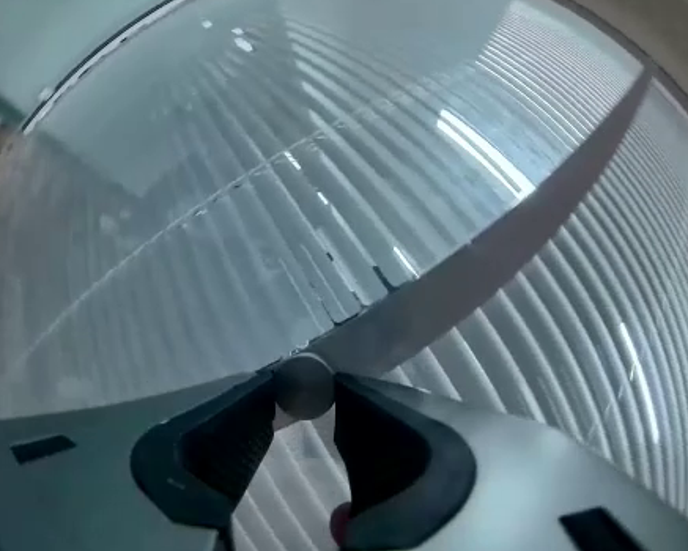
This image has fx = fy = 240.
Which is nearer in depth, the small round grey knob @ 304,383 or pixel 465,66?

the small round grey knob @ 304,383

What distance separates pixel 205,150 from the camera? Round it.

19 cm

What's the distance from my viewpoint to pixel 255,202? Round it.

17 cm

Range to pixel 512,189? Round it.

15 cm

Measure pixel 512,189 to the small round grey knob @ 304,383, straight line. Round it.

18 cm

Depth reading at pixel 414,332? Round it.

12 cm

